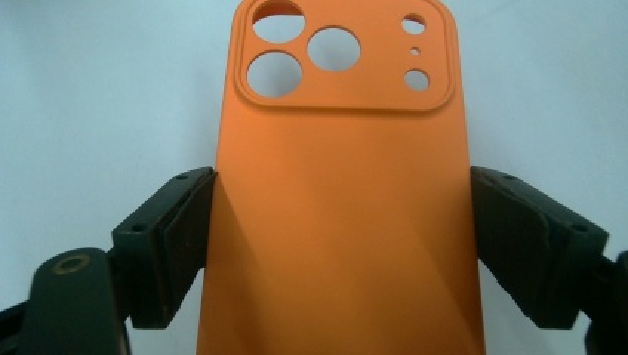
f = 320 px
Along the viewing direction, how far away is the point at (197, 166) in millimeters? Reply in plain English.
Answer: 141 mm, roughly.
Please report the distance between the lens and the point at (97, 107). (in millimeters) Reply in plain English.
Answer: Estimated at 150 mm.
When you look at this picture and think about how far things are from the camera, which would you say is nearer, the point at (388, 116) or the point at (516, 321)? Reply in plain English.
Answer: The point at (388, 116), I think.
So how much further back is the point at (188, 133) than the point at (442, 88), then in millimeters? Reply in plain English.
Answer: 58 mm, approximately.
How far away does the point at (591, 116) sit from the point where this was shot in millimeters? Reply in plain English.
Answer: It's about 145 mm away.
